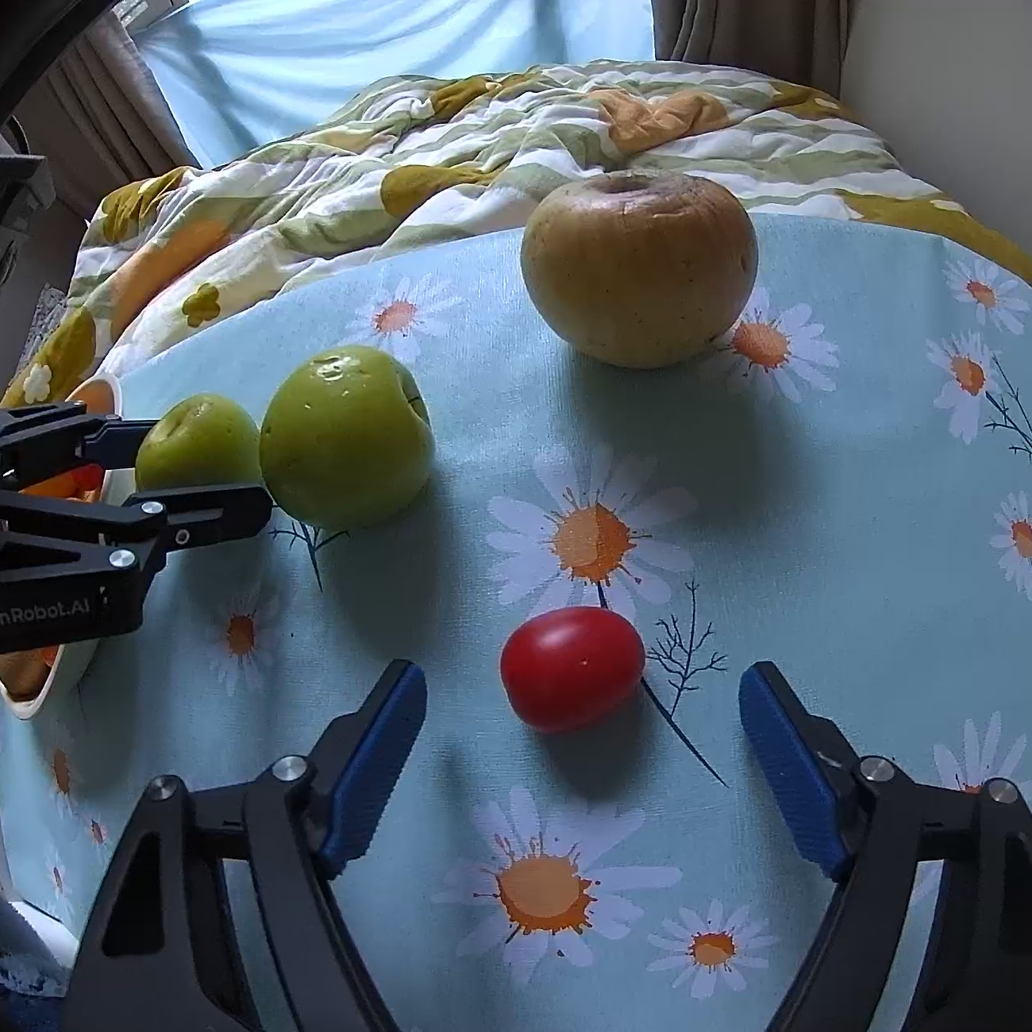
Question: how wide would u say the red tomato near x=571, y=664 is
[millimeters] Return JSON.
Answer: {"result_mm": 34}

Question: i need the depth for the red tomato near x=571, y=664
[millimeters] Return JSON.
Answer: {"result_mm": 107}

